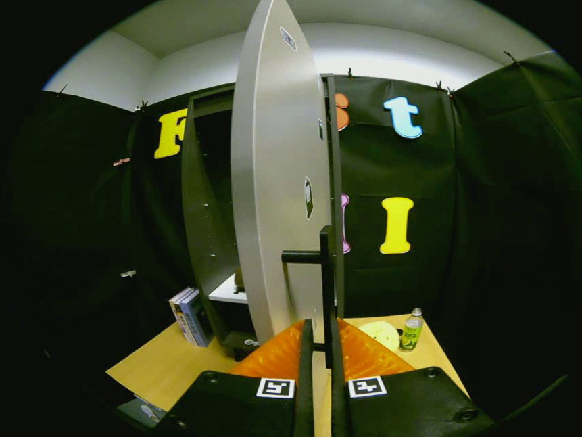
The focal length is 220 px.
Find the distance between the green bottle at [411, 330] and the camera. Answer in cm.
50.3 centimeters.
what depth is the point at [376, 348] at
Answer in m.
0.087 meters.
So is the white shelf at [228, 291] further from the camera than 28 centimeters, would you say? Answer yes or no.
Yes.
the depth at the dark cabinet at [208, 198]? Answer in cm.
58.4 centimeters.
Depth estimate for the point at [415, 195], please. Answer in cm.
84.9 centimeters.
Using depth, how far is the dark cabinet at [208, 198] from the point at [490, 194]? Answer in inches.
41.6 inches.
